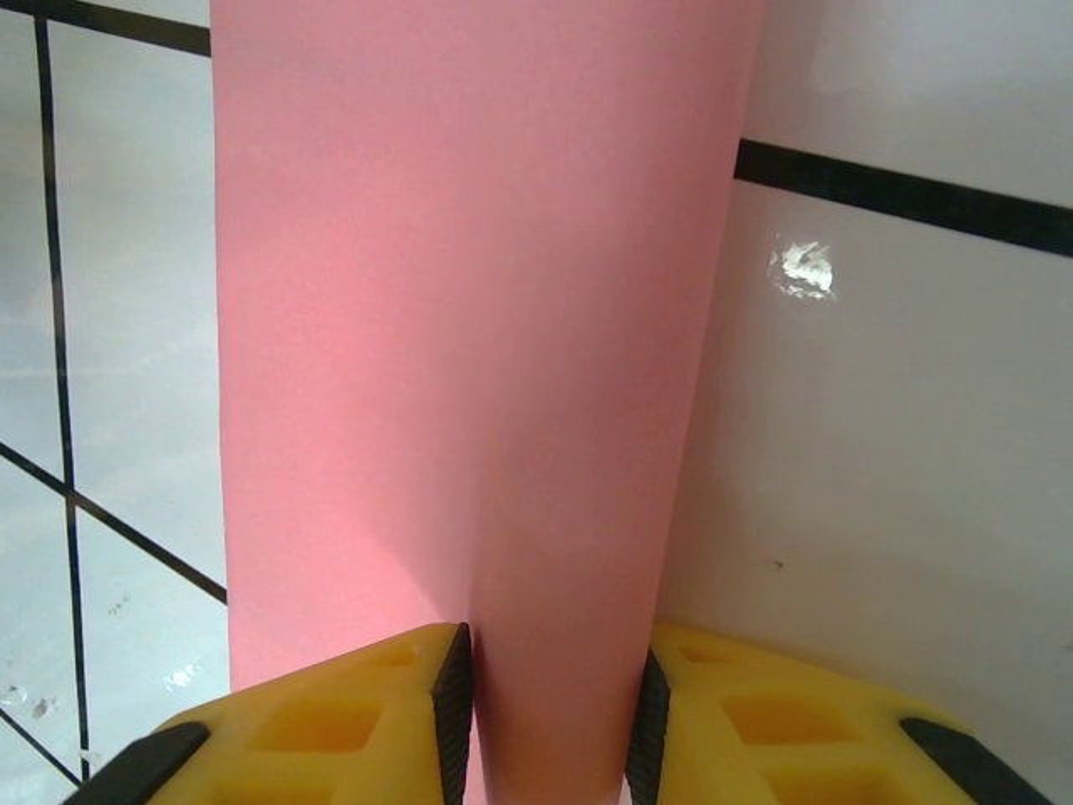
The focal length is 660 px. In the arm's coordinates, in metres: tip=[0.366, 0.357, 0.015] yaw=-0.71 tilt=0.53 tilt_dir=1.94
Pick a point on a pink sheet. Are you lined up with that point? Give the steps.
Pink sheet: pixel (471, 193)
Spot straight below the gripper: (550, 654)
Gap right in the image: about -0.006 m
Gap up in the image: about 0.062 m
Image right, in the arm's axes = (cos(yaw), sin(yaw)) = (cos(-0.71), sin(-0.71)) = (0.758, -0.652)
Image up, in the arm's axes = (-sin(yaw), cos(yaw)) = (0.652, 0.758)
Move = gap right * image right + gap up * image up = -0.006 * (0.758, -0.652) + 0.062 * (0.652, 0.758) = (0.036, 0.051) m
New position = tip + move = (0.366, 0.357) + (0.036, 0.051) = (0.402, 0.408) m
Length of the move = sqrt(0.036^2 + 0.051^2) = 0.062 m
Lined up (within 0.02 m)? 0.062 >= 0.02, so no
